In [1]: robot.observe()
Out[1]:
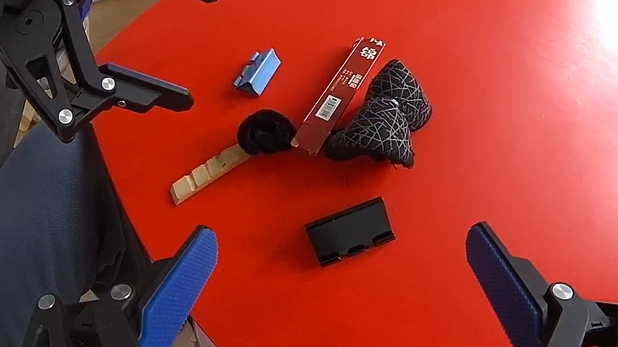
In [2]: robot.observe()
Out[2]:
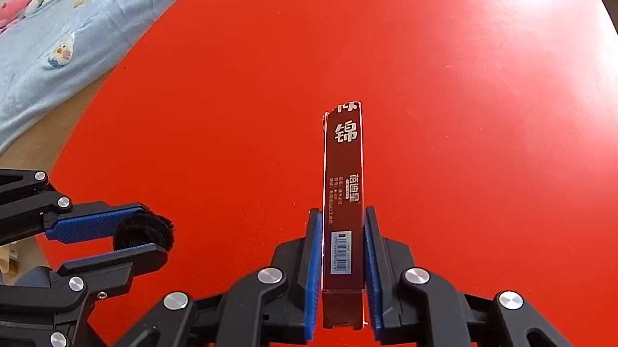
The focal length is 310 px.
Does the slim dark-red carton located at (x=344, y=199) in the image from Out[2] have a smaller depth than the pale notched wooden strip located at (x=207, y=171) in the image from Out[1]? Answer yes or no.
Yes.

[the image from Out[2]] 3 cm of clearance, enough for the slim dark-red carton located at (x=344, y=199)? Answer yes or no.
Yes.

